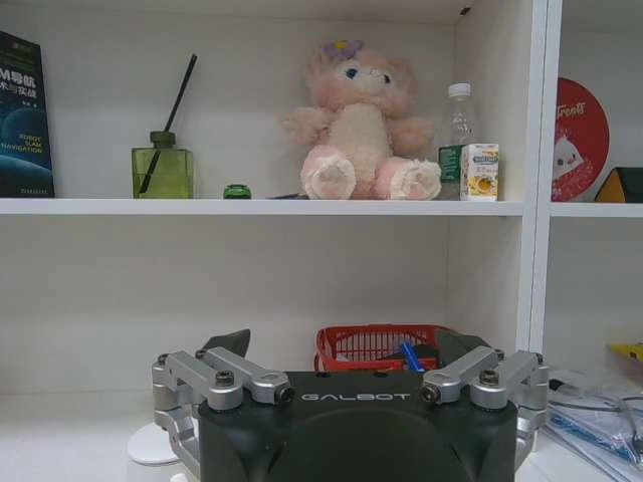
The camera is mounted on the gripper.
What depth does the camera see the surface at 281,231 at?
72.3 cm
I'd like to know the distance between the surface at 577,357 and the red basket at 374,344.
42.6 cm
